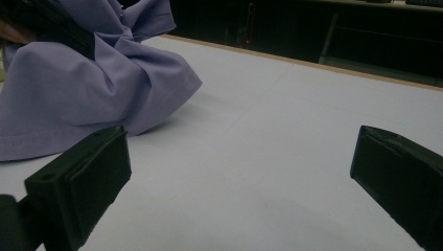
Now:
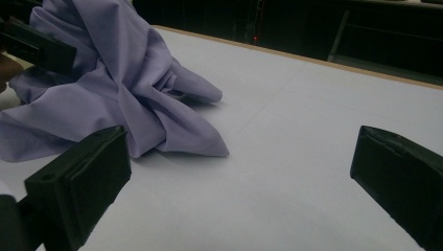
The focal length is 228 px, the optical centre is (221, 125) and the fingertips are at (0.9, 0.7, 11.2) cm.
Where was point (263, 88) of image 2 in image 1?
[250, 89]
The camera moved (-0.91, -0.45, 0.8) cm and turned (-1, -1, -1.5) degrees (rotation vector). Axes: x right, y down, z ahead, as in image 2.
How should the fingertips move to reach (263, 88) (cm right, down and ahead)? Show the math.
Match in image 1: (250, 89)
Lens distortion: small
Corrected for the turn = (250, 89) rotated by (1, 1, 1.5) degrees = (255, 86)
Disparity in x = 255 - 263 = -8 px, too small to triangulate
Depth by eye ≈ 32.8 cm
Right of the camera ≈ 6.2 cm
Down from the camera ≈ -5.3 cm
Offset = (right, down, depth) - fingertips = (6.2, -5.3, 32.8) - (0.9, 0.7, 11.2) = (5.3, -6.0, 21.6) cm
Between the fingers? no
